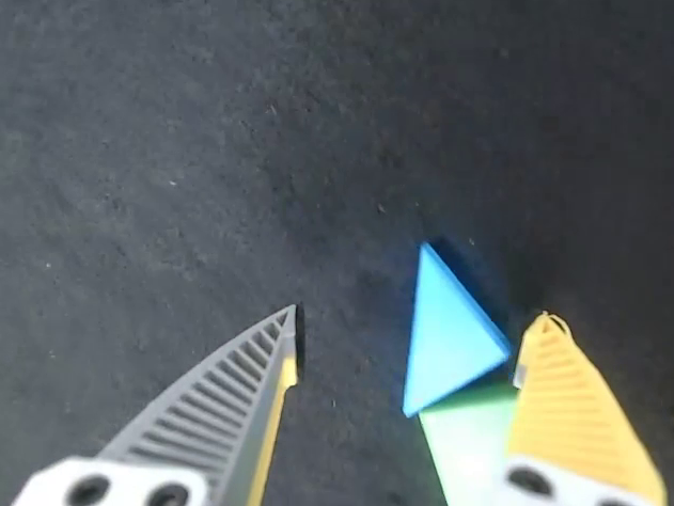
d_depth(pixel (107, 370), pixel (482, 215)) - 3.6 cm
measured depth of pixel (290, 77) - 11.2 cm
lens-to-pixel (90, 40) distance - 11.9 cm
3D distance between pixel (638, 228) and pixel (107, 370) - 14.7 cm
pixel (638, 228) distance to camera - 10.7 cm
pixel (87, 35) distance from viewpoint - 11.9 cm
